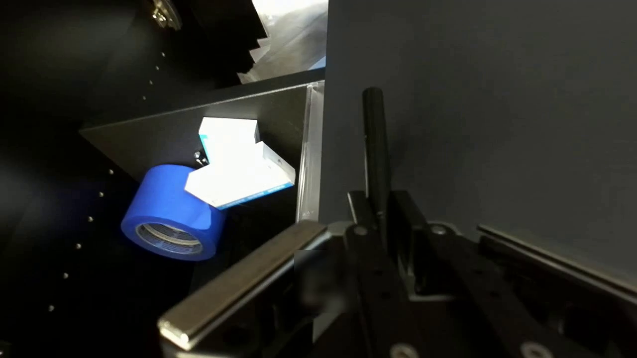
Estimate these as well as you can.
**Question:** Let me check the distance from the spot at pixel (412, 149) to the blue tape roll @ (174, 214).
a. 27.8 centimeters b. 39.1 centimeters c. 54.8 centimeters
**Answer:** a. 27.8 centimeters

**Question:** In this picture, how far from the camera is the blue tape roll @ (174, 214)?
a. 342.8 centimeters b. 165.9 centimeters c. 38.8 centimeters d. 80.3 centimeters
**Answer:** c. 38.8 centimeters

**Question:** How far from the camera would you say the spot at pixel (135, 101) is?
a. 70.7 centimeters b. 105.3 centimeters c. 31.9 centimeters d. 47.5 centimeters
**Answer:** d. 47.5 centimeters

**Question:** How much depth separates the spot at pixel (491, 128) from the spot at pixel (152, 142)?
a. 19.1 centimeters b. 29.5 centimeters
**Answer:** a. 19.1 centimeters

**Question:** The spot at pixel (412, 149) and the spot at pixel (362, 15): which of them is farther from the lens?
a. the spot at pixel (412, 149) b. the spot at pixel (362, 15)
**Answer:** b. the spot at pixel (362, 15)

**Question:** What's the difference between how far the spot at pixel (141, 191) is and how far the spot at pixel (372, 103) is from the camera?
a. 9.8 centimeters b. 31.5 centimeters c. 21.4 centimeters d. 14.5 centimeters
**Answer:** c. 21.4 centimeters

**Question:** For the log: distance between the spot at pixel (491, 128) and the spot at pixel (362, 15)?
a. 14.2 centimeters b. 10.1 centimeters c. 5.2 centimeters d. 7.2 centimeters
**Answer:** a. 14.2 centimeters

**Question:** The spot at pixel (135, 101) is how far from the spot at pixel (372, 103)?
a. 39.1 centimeters b. 19.4 centimeters
**Answer:** a. 39.1 centimeters

